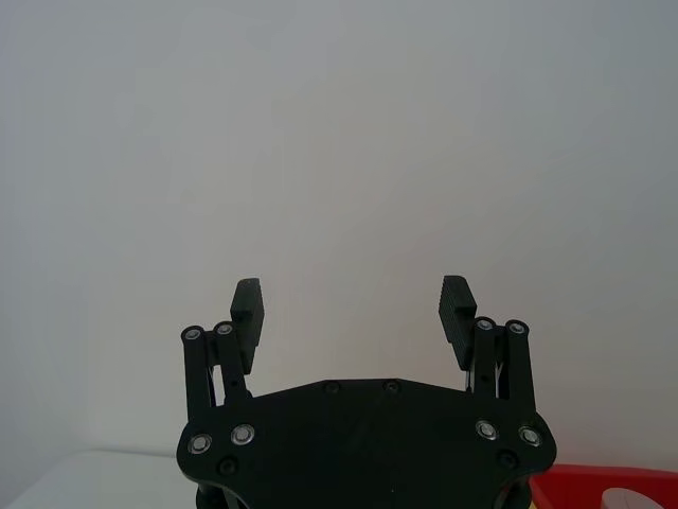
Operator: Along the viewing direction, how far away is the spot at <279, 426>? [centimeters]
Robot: 10.8 cm
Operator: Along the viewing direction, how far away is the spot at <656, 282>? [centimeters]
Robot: 46.7 cm
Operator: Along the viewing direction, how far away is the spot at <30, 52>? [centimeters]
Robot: 43.3 cm
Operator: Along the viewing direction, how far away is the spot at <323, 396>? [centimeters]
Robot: 11.7 cm
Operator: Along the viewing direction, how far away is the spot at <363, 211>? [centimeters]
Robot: 45.4 cm
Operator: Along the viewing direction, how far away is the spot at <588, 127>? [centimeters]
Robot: 43.3 cm
